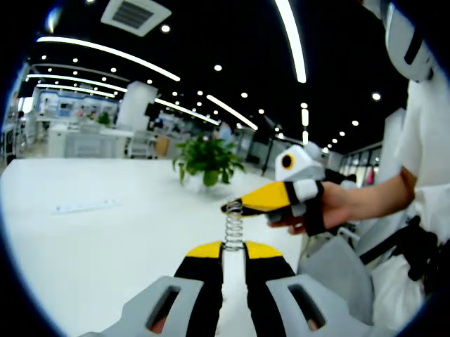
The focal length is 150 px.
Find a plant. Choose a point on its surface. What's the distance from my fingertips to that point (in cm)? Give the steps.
Where the fingertips would meet: at (234, 241), depth ~ 11.6 cm
Plant: at (205, 154), depth ~ 68.6 cm
Ahead = object depth - fingertip depth = 68.6 - 11.6 = 57.0 cm
Right of the fingertips ~ -11.6 cm
Down from the fingertips ~ -13.9 cm
Distance = sqrt(ahead**2 + right**2 + down**2) = sqrt(57.0**2 + (-11.6)**2 + (-13.9)**2) = 59.8 cm
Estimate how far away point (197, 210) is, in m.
0.574
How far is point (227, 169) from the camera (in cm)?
78.5
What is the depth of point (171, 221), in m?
0.440
